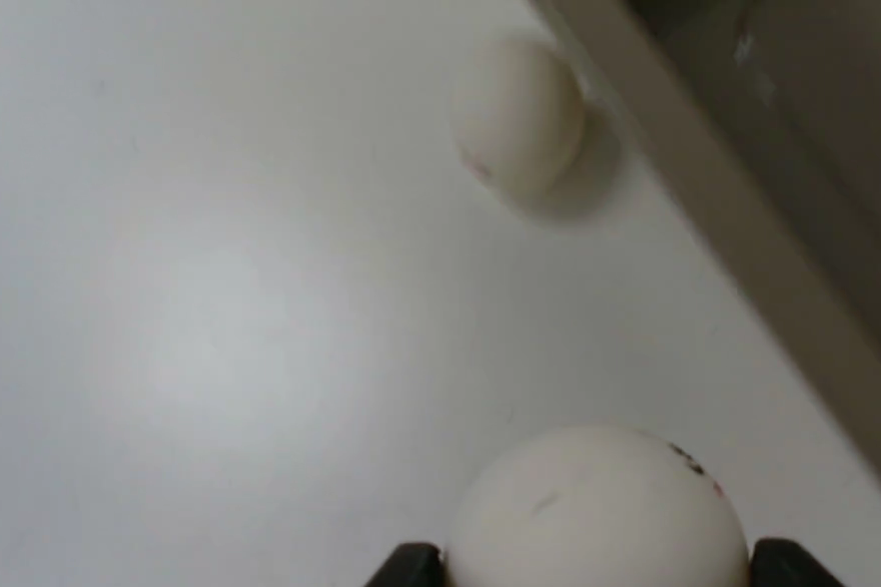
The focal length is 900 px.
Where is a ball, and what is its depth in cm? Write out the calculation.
Position in the image: (596, 557)
Opposite edges: (446, 572), (747, 572)
Apparent span = 747 − 446 = 301 px
Physical span ≈ 3.7 cm
Depth = focal length × physical span / apparent span = 900 × 3.7 / 301 = 11.1 cm
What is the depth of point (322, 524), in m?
0.274
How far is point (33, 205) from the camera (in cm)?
29.6
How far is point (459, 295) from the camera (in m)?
0.281
